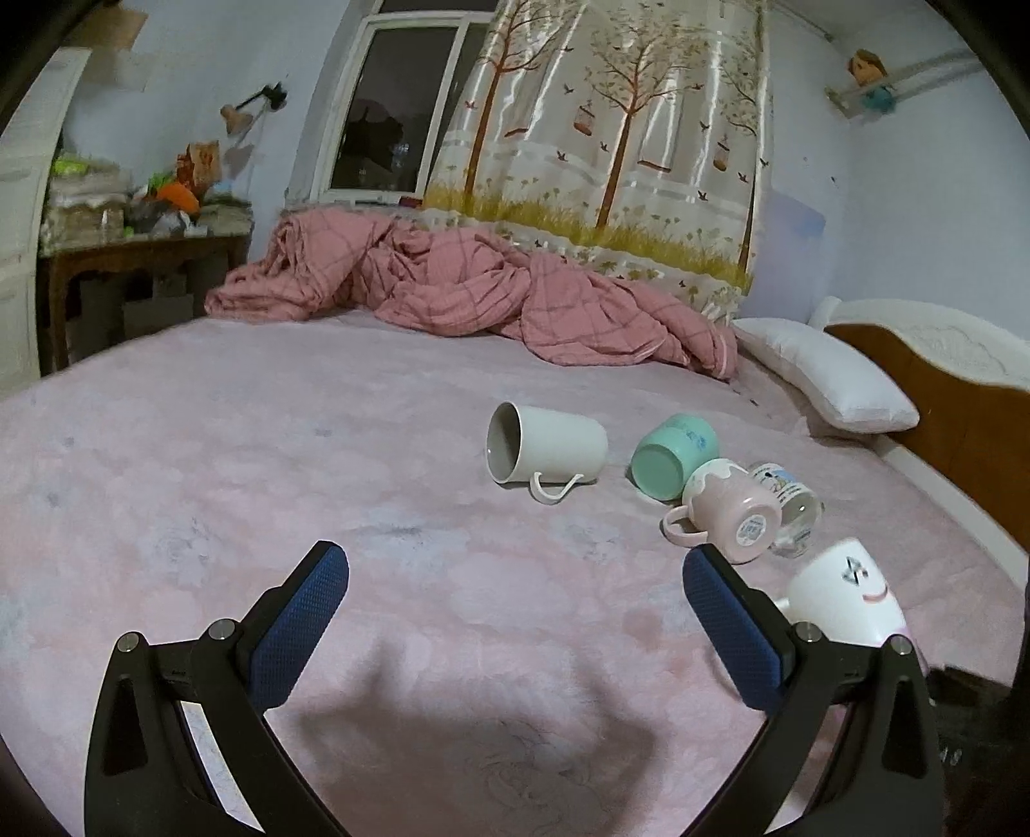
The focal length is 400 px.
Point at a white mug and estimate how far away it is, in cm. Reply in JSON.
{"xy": [534, 445], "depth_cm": 37.1}
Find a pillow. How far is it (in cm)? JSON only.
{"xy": [853, 393], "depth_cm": 68.9}
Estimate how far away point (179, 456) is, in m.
0.287
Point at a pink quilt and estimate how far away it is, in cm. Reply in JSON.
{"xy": [452, 283], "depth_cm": 95.5}
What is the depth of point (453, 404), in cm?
55.7
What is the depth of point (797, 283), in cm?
120.8
